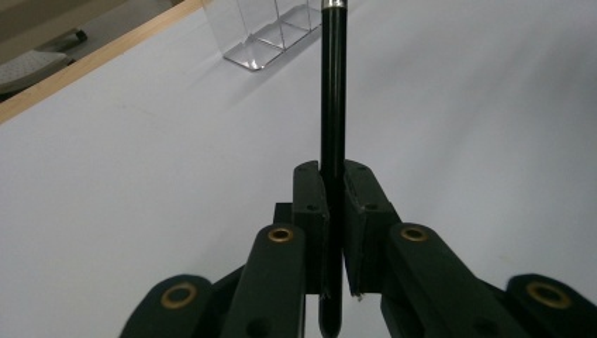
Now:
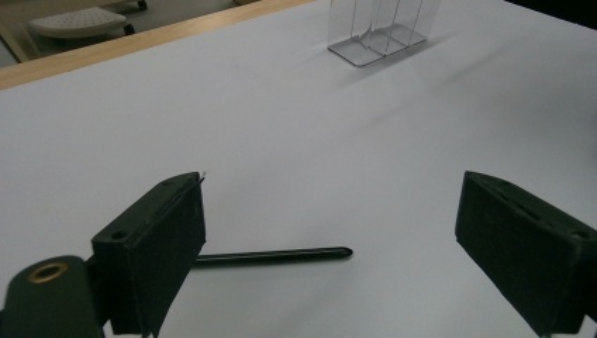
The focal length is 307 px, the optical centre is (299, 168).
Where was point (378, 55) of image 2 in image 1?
[277, 51]
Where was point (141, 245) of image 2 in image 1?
on the gripper
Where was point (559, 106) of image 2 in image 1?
[478, 60]
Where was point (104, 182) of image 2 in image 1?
out of view
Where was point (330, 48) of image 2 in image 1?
[225, 56]
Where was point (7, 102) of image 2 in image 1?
out of view
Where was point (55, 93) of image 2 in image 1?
out of view
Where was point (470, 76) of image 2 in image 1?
[380, 49]
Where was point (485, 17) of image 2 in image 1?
out of view
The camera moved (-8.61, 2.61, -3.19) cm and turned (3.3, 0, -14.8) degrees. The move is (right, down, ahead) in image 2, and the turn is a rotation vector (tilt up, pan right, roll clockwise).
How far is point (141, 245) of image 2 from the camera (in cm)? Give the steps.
In image 1: it moves with the camera, so can't triangulate
Depth ≈ 6.6 cm
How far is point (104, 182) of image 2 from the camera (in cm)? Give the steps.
In image 1: out of view, so can't triangulate
Depth ≈ 23.2 cm
